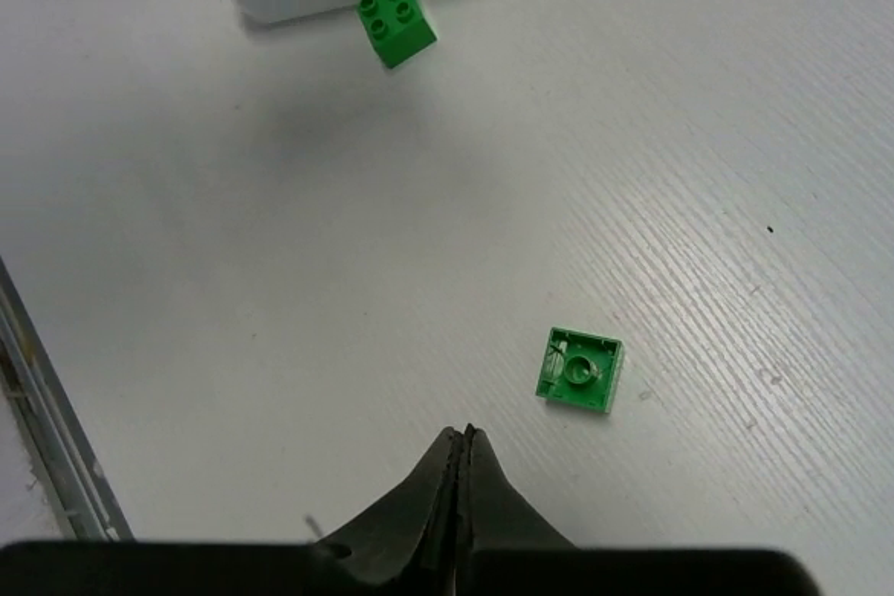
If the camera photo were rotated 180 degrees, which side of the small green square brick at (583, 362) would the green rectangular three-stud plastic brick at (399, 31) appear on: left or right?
right
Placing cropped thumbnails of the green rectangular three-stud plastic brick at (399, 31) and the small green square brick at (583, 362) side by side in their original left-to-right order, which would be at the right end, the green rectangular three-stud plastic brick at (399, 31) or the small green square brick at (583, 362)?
the small green square brick
